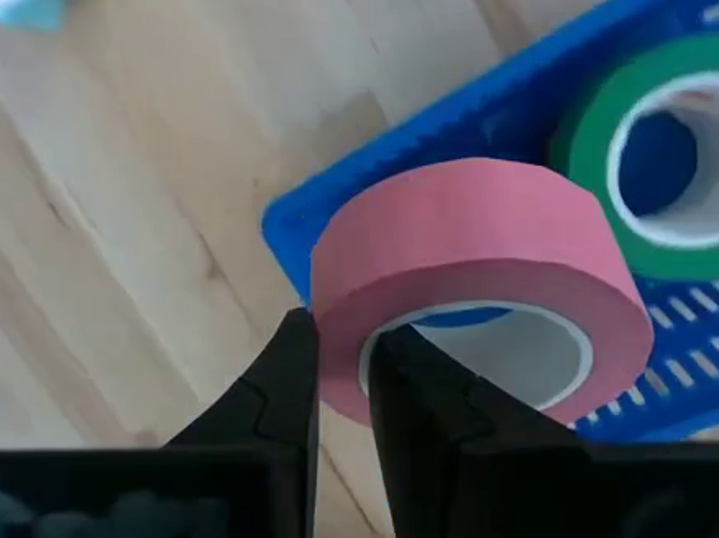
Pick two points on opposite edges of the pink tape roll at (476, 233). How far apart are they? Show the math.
Real size ≈ 5.5 cm
Opposite edges: (312, 292), (636, 290)
Size in the image = √((636 - 312)² + (292 - 290)²) = 324 px
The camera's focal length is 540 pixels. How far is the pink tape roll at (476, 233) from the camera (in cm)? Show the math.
Depth = focal length · real size / size in the image = 540 · 5.5 / 324 = 9.2 cm
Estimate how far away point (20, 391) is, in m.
0.265
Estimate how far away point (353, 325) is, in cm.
9.5
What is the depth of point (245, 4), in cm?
19.2
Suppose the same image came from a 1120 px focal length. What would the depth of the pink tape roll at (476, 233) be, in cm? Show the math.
Depth = focal length · real size / size in the image = 1120 · 5.5 / 324 = 19.0 cm
